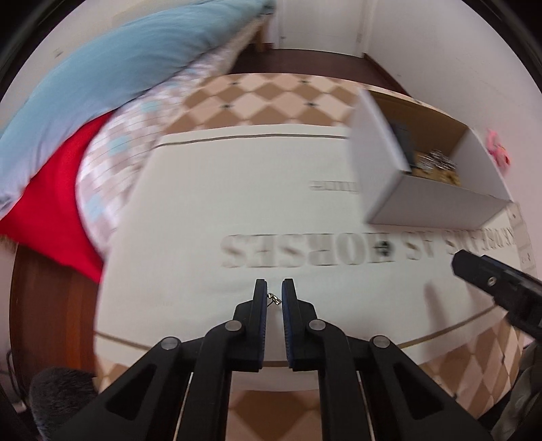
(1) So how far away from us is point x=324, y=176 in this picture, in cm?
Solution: Estimated at 19.8 centimetres.
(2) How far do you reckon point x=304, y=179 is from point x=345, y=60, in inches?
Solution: Looks like 82.9 inches.
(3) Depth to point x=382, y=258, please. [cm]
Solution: That's 16.0 centimetres.
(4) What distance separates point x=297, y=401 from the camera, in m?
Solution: Roughly 0.114 metres from the viewpoint.
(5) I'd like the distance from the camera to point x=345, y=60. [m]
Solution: Its depth is about 1.409 metres.
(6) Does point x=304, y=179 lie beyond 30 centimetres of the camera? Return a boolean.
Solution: False
